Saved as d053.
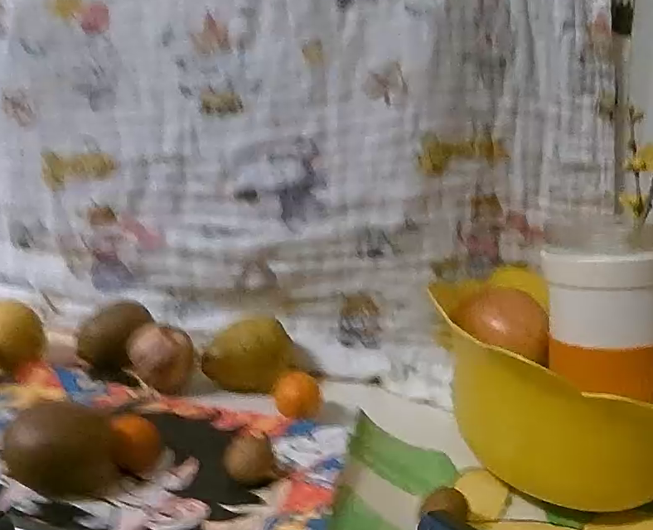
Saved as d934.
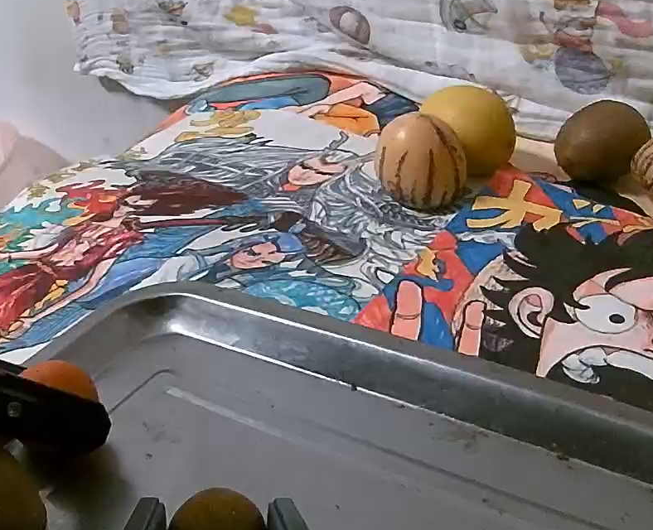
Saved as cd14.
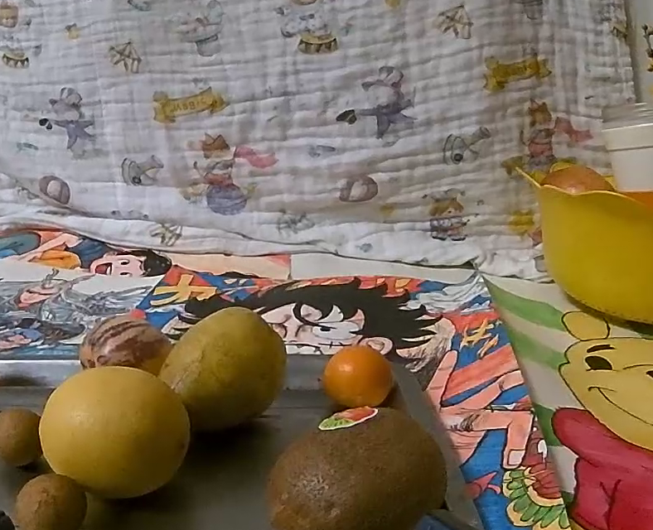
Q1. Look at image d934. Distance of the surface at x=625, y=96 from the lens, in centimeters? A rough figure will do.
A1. 38 cm

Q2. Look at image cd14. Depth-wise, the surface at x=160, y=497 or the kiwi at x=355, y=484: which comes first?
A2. the kiwi at x=355, y=484

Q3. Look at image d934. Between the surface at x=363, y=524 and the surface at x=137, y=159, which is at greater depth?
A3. the surface at x=137, y=159

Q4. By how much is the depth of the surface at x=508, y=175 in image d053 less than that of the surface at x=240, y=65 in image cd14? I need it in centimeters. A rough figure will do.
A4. 10 cm

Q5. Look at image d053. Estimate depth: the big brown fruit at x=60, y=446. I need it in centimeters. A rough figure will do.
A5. 30 cm

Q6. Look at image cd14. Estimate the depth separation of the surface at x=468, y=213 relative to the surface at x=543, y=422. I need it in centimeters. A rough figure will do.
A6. 31 cm

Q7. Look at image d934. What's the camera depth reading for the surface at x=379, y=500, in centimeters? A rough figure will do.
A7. 18 cm

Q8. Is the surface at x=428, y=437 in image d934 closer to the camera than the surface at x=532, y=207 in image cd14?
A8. yes

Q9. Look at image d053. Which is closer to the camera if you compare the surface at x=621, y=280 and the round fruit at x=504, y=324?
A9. the surface at x=621, y=280

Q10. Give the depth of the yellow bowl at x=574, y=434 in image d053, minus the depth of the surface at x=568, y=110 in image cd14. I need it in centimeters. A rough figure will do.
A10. -25 cm

